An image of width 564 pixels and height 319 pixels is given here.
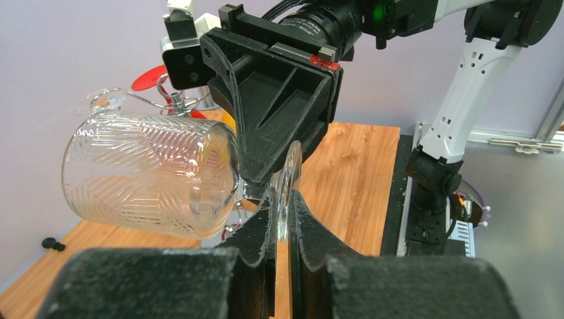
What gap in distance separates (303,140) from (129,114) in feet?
0.343

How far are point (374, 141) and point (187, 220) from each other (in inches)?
28.44

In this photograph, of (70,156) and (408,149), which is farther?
(408,149)

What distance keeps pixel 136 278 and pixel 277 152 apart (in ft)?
0.420

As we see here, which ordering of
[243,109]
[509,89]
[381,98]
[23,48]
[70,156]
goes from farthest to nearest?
[381,98] > [509,89] > [23,48] > [243,109] > [70,156]

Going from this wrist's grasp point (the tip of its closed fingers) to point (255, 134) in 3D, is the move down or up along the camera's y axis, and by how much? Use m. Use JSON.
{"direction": "up", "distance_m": 0.033}

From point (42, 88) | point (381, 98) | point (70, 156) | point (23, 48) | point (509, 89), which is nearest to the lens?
point (70, 156)

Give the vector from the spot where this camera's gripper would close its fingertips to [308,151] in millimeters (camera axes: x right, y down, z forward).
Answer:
(16, -25, 46)

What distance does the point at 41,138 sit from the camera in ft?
2.038

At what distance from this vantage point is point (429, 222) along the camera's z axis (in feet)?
1.864

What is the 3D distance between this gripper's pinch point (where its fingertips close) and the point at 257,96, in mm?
70

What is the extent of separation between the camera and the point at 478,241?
0.532 meters

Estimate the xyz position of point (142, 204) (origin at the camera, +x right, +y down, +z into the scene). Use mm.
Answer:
(-73, 21, 144)

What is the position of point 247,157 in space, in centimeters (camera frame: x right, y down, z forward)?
(-2.2, -0.3, 15.6)

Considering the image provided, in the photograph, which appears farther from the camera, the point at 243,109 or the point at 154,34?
the point at 154,34

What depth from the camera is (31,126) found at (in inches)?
23.67

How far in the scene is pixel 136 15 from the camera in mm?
781

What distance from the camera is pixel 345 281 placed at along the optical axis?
0.104 ft

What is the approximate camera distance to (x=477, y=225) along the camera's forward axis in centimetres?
55.8

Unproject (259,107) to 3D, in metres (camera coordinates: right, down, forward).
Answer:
(-0.017, -0.034, 0.178)

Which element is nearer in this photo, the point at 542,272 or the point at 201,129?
the point at 201,129

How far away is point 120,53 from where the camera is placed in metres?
0.757

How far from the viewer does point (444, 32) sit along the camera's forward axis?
66.7cm

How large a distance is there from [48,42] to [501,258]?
992 mm

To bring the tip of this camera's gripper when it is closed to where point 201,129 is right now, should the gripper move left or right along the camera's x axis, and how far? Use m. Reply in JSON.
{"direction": "left", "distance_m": 0.044}

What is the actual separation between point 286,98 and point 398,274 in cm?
15.8

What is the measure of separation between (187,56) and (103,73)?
2.078 feet
